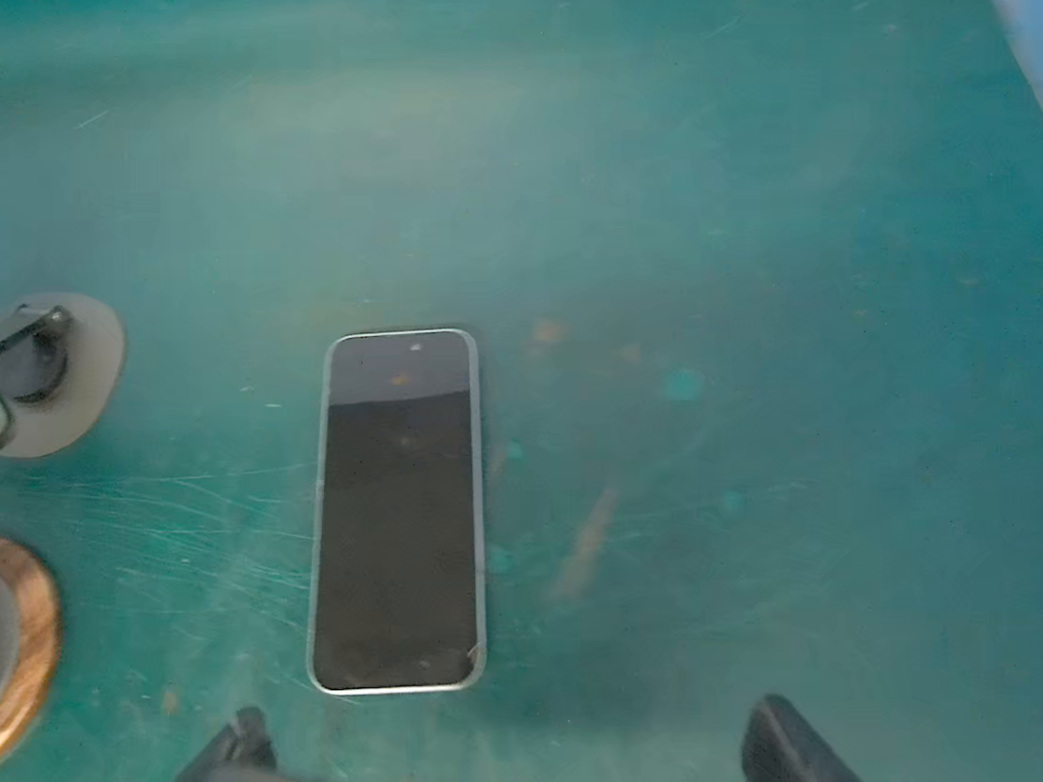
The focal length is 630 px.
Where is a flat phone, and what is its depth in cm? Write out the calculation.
Pixel: (396, 513)
Endpoints: (316, 513), (483, 510)
Apparent span = √((483 − 316)² + (513 − 510)²) = 167 px
Real span ≈ 7.4 cm
Distance from the camera = focal length × real span / apparent span = 630 × 7.4 / 167 = 27.9 cm
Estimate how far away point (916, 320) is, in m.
0.31
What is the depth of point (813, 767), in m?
0.08
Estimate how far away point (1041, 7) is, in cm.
40.4
